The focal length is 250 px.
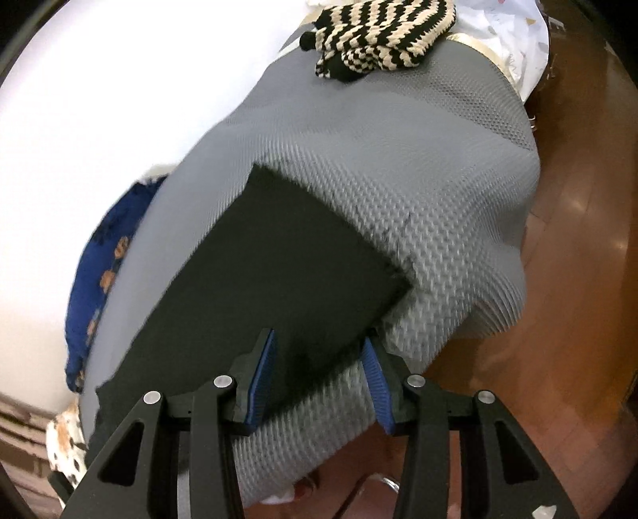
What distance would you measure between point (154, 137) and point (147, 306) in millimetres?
411

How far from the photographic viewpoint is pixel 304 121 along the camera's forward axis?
33.4 cm

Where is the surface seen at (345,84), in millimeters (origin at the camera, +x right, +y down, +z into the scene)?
(54, -331, 347)

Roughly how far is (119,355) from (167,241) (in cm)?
25.5

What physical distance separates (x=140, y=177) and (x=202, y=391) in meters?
0.620

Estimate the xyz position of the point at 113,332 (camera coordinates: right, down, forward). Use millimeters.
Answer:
(-442, 138, 388)

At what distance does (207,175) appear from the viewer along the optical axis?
0.361m

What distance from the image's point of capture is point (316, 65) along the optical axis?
36.8cm

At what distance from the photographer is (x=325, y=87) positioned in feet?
1.246

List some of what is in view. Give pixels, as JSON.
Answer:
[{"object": "black-and-cream striped knit", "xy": [379, 36]}, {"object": "pants", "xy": [278, 260]}]

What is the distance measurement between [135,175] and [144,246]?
0.721 feet

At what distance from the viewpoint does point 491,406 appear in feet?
0.190

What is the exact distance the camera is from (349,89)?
332mm

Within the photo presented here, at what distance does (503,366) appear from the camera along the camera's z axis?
47.2cm

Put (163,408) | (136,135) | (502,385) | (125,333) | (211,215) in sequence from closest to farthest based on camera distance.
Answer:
(163,408) → (211,215) → (125,333) → (136,135) → (502,385)

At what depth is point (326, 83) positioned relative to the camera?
385 millimetres

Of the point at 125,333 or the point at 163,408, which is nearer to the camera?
the point at 163,408

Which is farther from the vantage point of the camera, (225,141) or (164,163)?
(164,163)
